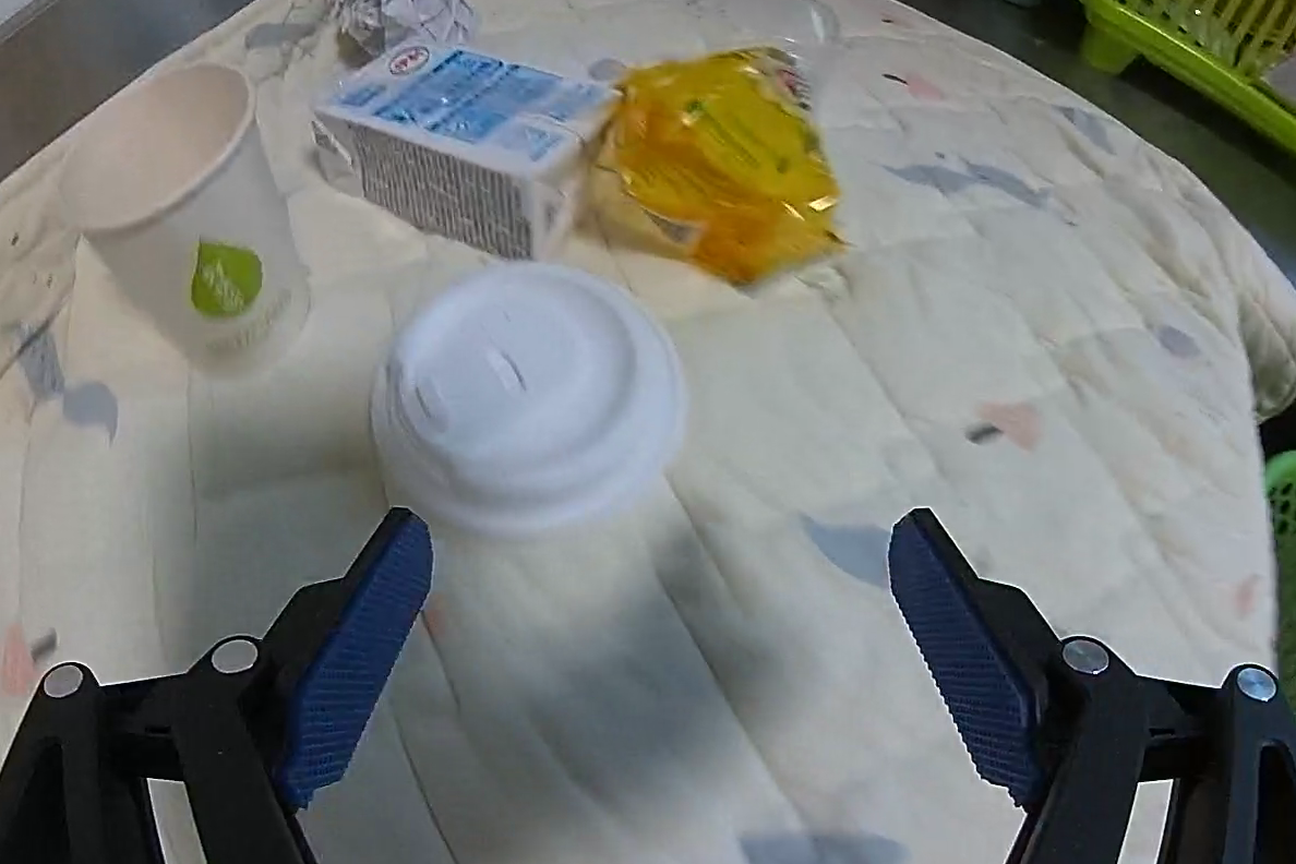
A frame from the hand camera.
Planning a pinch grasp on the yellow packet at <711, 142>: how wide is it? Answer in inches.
About 2.7 in.
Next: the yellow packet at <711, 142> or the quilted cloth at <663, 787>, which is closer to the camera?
The quilted cloth sits closer.
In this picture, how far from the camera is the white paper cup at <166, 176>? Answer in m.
0.171 m from the camera.
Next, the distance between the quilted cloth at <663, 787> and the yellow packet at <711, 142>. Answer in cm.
I get 18.1 cm.
